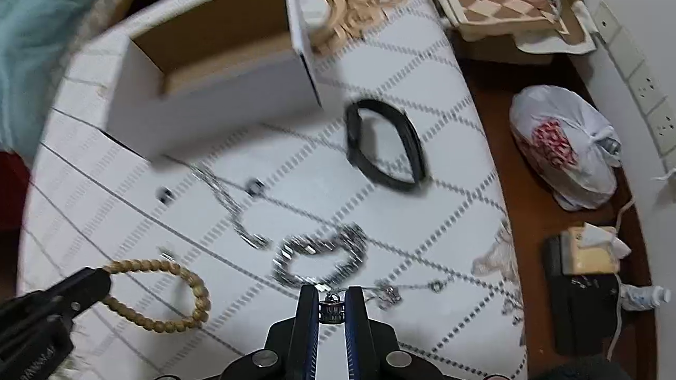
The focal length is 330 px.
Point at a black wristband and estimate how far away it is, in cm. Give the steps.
Pixel: (389, 112)
Edge pixels: (347, 154), (418, 138)
Size in pixels = √((418 − 347)² + (154 − 138)²) = 73 px
True size ≈ 5.2 cm
Distance = focal length × true size / size in pixels = 330 × 5.2 / 73 = 23.5 cm
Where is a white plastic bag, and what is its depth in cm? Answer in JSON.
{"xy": [562, 134], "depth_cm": 46.9}
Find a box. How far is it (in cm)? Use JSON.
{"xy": [211, 91], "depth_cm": 21.4}
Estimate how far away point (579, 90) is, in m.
0.615
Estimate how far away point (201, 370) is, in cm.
21.9
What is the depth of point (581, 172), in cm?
48.1
